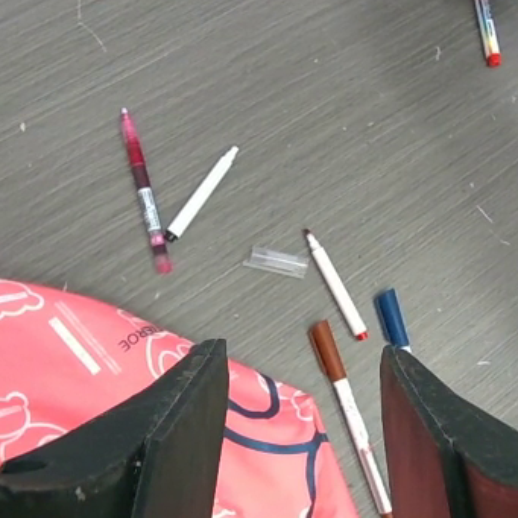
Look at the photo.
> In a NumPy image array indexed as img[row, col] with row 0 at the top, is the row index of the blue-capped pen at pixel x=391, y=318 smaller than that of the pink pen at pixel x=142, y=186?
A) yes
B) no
B
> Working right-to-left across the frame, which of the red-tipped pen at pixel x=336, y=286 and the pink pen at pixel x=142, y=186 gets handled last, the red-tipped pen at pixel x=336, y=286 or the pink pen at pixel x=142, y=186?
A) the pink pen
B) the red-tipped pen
A
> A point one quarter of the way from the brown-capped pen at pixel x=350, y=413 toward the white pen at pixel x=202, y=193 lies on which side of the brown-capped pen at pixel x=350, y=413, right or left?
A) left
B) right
A
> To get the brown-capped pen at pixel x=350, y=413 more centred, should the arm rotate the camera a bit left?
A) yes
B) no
B
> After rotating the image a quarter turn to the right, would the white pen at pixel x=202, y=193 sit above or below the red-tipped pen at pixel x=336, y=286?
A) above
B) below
A
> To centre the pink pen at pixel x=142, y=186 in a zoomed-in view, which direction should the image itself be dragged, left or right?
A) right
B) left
A
